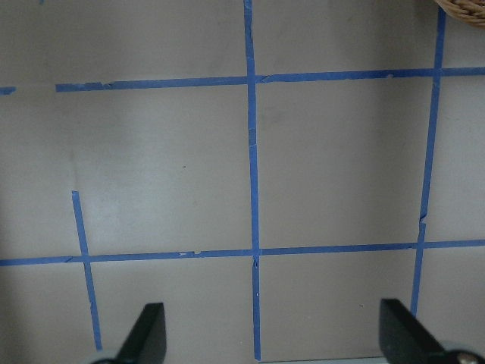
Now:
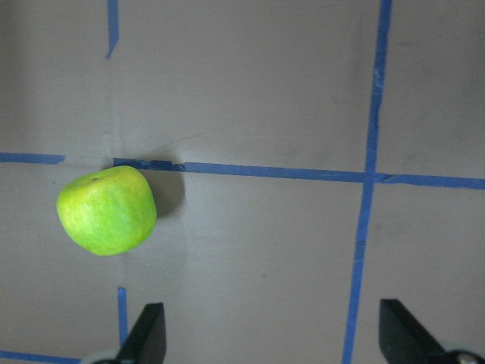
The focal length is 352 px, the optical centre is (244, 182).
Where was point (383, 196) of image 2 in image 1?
[263, 92]
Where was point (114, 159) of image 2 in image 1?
[56, 85]
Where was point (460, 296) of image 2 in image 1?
[330, 164]
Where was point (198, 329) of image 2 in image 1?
[140, 217]
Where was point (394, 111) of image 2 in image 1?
[261, 26]
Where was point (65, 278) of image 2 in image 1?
[28, 189]
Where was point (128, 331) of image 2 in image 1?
[85, 227]
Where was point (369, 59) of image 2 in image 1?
out of view
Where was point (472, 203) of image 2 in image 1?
[327, 91]
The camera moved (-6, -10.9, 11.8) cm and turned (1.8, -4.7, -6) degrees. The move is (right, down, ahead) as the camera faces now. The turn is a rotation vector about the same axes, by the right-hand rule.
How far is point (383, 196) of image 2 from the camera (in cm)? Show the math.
In image 1: (263, 92)
Lens distortion: small
With the camera's turn undone = (263, 92) rotated by (-1.8, 4.7, 6) degrees = (301, 107)
Parallax in y = 107 - 196 = -89 px
Pixels from centre = 107 - 182 = -75 px
Depth = (focal length * move down - pixels from centre * move ahead) / parallax = (352 * (-10.9) - (-75) * 11.8) / (-89) = (-3836.8 - (-885)) / (-89) = -2951.8 / (-89) = 33.2 cm
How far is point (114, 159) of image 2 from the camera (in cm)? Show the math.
In image 1: (56, 85)
Lens distortion: small
With the camera's turn undone = (56, 85) rotated by (-1.8, 4.7, 6) degrees = (103, 83)
Parallax in y = 83 - 159 = -76 px
Pixels from centre = 83 - 182 = -99 px
Depth = (focal length * move down - pixels from centre * move ahead) / parallax = (352 * (-10.9) - (-99) * 11.8) / (-76) = (-3836.8 - (-1168.2)) / (-76) = -2668.6 / (-76) = 35.1 cm
